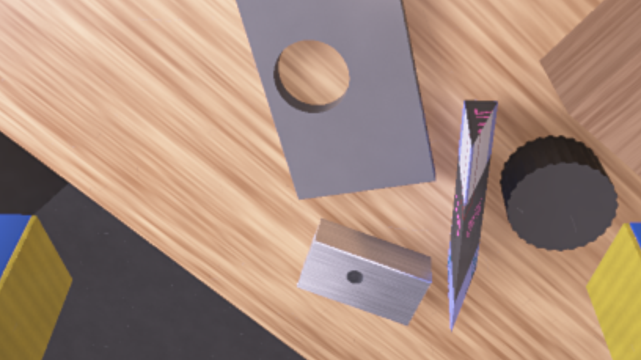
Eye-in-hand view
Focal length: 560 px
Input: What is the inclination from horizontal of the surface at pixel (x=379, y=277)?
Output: 0 degrees.
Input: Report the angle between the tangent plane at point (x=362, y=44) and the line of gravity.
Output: 90 degrees.
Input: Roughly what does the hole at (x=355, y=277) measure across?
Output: 1.0 cm.
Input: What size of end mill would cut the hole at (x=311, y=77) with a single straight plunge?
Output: 3.7 cm.
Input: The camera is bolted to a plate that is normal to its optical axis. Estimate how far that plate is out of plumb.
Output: 58 degrees.
